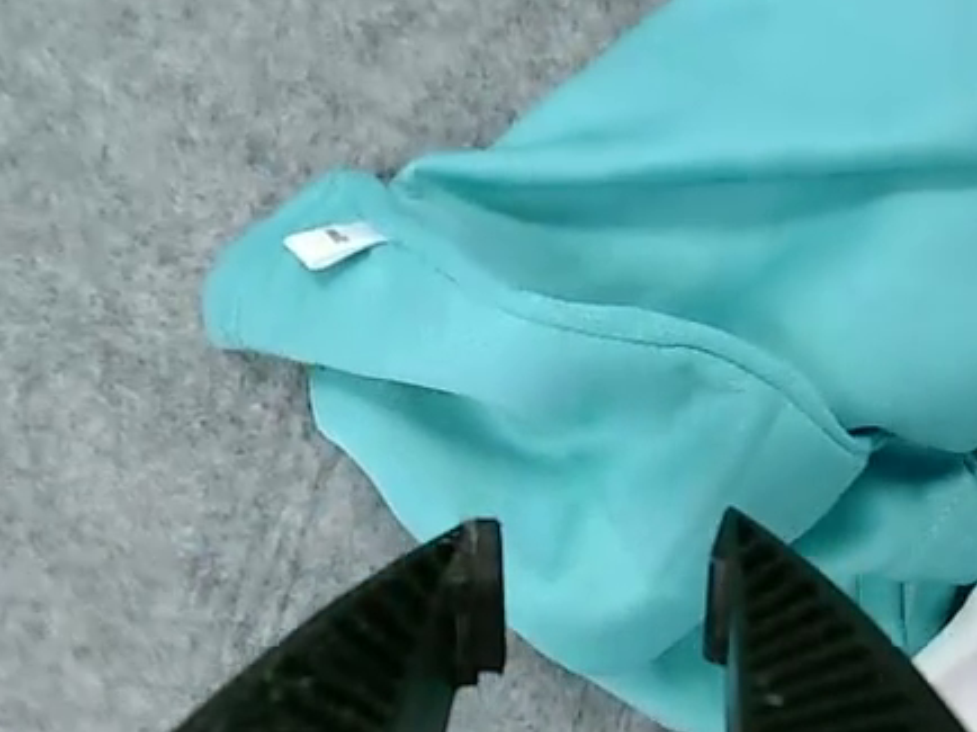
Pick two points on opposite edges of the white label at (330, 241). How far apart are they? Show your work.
Physical size ≈ 1.5 cm
Endpoints: (295, 257), (370, 225)
Apparent size = sqrt((370 - 295)^2 + (257 - 225)^2) = 82 px
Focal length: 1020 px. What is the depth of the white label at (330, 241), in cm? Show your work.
Distance = focal length * physical size / apparent size = 1020 * 1.5 / 82 = 18.7 cm
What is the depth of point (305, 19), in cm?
24.6
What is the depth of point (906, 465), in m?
0.201
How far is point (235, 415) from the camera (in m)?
0.251
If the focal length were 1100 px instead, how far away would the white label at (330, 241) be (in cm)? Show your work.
Distance = focal length * physical size / apparent size = 1100 * 1.5 / 82 = 20.1 cm
